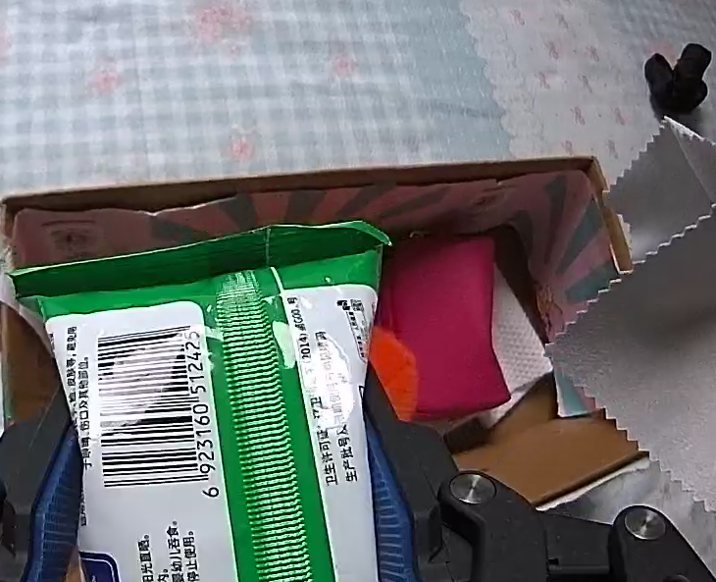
Say the depth of the surface at <107, 394>. About 9.4 cm from the camera.
How far apart, point to point, are the surface at <484, 7> and the glossy green plastic wipes packet at <233, 463>? 45.2 cm
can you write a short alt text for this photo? a gripper holds a green and white packet over an open cardboard box.
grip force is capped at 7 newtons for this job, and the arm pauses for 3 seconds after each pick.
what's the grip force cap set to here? it's capped at 7 newtons.
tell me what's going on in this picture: a black and blue gripper has hold of a shiny packet above a cardboard box with a bright pink item inside, while a grey cloth lies off to the right.
whats closer to the camera the surface at <484, 7> or the surface at <68, 423> The surface at <68, 423> sits closer.
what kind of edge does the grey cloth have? a zigzag edge
